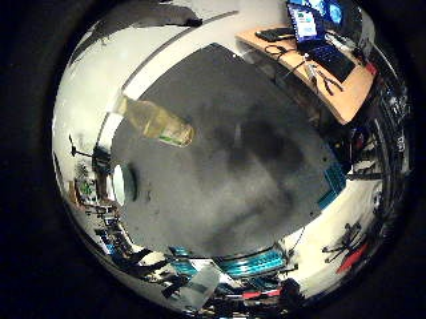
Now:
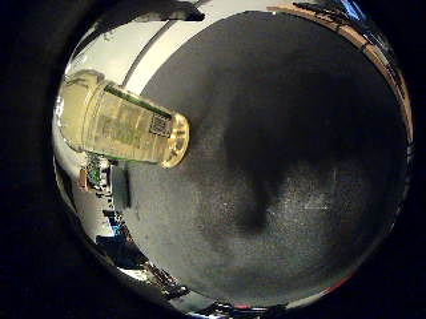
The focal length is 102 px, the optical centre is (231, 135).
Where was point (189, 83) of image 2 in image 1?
[185, 107]
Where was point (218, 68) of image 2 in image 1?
[201, 101]
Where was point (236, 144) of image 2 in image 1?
[211, 133]
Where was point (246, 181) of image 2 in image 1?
[215, 143]
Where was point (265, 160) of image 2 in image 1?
[220, 136]
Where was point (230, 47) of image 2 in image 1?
[206, 87]
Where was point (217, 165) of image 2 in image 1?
[205, 141]
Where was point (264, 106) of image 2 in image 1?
[219, 119]
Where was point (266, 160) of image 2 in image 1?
[220, 136]
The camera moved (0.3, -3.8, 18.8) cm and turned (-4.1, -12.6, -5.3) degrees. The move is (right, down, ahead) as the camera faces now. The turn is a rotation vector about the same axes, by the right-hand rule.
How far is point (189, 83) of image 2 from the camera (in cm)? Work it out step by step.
Same point in image 1: (185, 107)
Lens distortion: too large to triangulate
Depth ≈ 17.2 cm
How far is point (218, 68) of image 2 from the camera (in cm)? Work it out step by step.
Same point in image 1: (201, 101)
Lens distortion: too large to triangulate
Depth ≈ 14.5 cm
